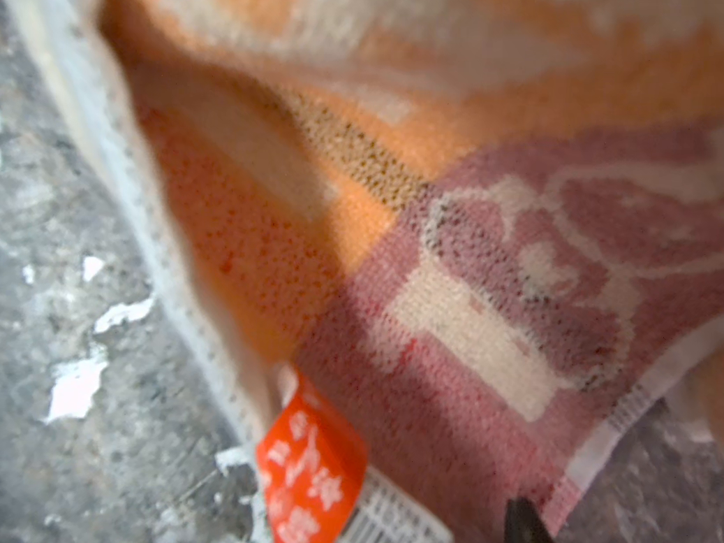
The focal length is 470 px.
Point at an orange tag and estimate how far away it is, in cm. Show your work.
Pixel: (312, 450)
Endpoints: (259, 470), (348, 518)
Span in pixels = √((348 - 259)² + (518 - 470)²) = 101 px
Physical span ≈ 1.4 cm
Distance = focal length × physical span / span in pixels = 470 × 1.4 / 101 = 6.5 cm
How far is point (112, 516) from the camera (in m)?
0.09
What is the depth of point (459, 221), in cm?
9.3
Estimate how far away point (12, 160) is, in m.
0.08
